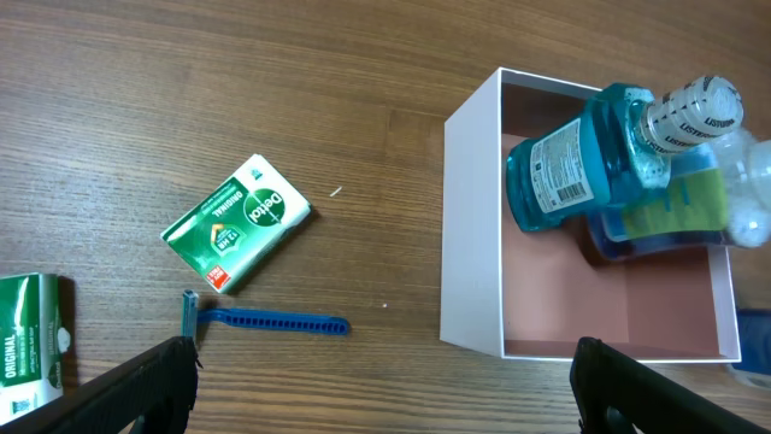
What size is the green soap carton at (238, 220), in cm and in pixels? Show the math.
Actual span ≈ 8.5 cm
Opposite edges: (192, 267), (282, 176)
Span in the image = √((282 − 192)² + (267 − 176)²) = 128 px
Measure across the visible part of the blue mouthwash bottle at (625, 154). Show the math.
Actual span ≈ 7.2 cm
Opposite edges: (604, 89), (640, 198)
Span in the image = √((640 − 604)² + (198 − 89)²) = 115 px
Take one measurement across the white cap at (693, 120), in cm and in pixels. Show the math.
Actual span ≈ 2.9 cm
Opposite edges: (680, 90), (702, 142)
Span in the image = √((702 − 680)² + (142 − 90)²) = 56 px
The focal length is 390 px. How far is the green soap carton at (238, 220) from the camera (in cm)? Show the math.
Depth = focal length × actual span / span in the image = 390 × 8.5 / 128 = 25.9 cm
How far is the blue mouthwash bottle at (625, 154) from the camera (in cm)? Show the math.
Depth = focal length × actual span / span in the image = 390 × 7.2 / 115 = 24.4 cm
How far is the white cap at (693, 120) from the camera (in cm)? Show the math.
Depth = focal length × actual span / span in the image = 390 × 2.9 / 56 = 20.2 cm
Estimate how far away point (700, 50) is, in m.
0.461
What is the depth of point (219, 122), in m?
0.303
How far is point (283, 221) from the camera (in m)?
0.275
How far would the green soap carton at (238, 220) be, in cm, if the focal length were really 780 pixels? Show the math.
Depth = focal length × actual span / span in the image = 780 × 8.5 / 128 = 51.8 cm
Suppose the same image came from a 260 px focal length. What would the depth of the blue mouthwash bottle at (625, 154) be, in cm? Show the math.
Depth = focal length × actual span / span in the image = 260 × 7.2 / 115 = 16.3 cm
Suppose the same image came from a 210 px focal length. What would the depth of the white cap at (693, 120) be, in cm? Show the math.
Depth = focal length × actual span / span in the image = 210 × 2.9 / 56 = 10.9 cm
